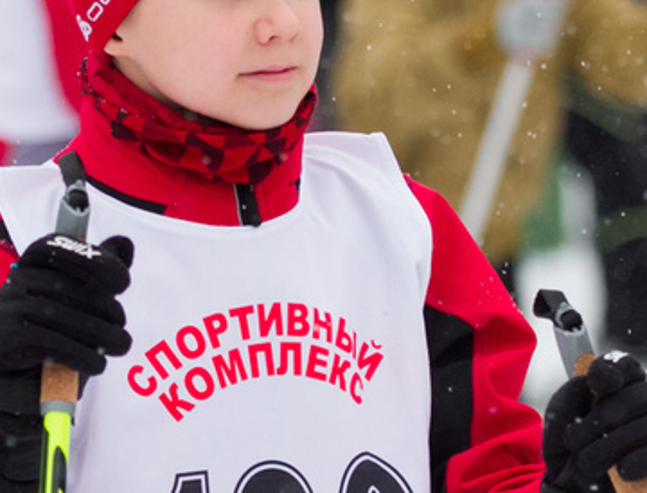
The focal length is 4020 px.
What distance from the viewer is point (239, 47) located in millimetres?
3902

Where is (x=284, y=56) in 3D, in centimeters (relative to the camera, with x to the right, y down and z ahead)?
(-4, -19, 393)

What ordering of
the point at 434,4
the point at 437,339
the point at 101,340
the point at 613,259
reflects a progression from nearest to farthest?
the point at 101,340, the point at 437,339, the point at 434,4, the point at 613,259

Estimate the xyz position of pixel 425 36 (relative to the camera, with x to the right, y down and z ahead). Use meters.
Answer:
(0.20, -0.41, 7.92)

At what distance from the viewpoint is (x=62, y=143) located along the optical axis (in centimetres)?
693

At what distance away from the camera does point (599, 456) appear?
12.0 ft

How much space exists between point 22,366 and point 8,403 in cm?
4

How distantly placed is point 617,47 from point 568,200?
7399 millimetres

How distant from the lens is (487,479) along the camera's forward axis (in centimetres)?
410

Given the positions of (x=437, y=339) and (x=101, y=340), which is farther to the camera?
(x=437, y=339)

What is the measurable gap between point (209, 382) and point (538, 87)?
15.8ft

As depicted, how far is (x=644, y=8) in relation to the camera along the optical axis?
8825 millimetres

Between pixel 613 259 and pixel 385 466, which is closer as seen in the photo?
pixel 385 466

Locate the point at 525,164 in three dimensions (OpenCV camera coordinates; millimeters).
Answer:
(422, -171, 8396)

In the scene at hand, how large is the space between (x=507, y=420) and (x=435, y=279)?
0.17 metres

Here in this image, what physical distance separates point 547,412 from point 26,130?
3.24 metres

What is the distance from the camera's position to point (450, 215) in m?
4.24

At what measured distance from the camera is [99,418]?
3.84 meters

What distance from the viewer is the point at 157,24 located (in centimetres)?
399

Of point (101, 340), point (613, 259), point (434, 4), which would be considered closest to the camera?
point (101, 340)

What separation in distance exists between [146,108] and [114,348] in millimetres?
499

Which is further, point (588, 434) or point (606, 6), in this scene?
point (606, 6)

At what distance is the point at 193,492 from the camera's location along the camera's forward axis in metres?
3.85
